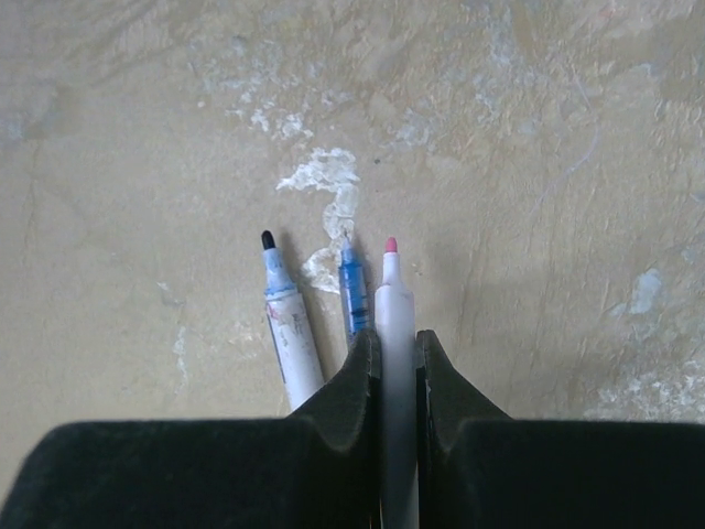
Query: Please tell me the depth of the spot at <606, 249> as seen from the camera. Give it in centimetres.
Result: 15.6 cm or so.
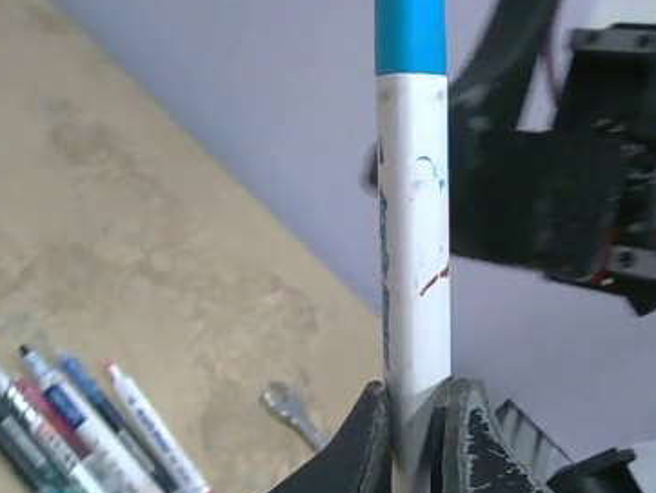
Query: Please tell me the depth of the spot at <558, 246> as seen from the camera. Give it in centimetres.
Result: 24.9 cm or so.
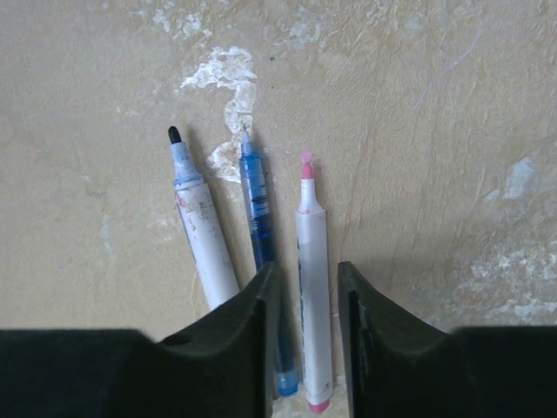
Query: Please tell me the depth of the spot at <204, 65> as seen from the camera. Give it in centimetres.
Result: 16.3 cm or so.
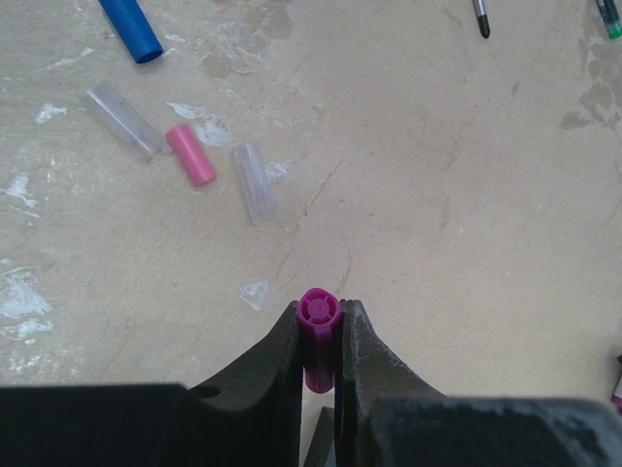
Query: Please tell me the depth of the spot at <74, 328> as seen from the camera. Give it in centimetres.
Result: 21.7 cm or so.
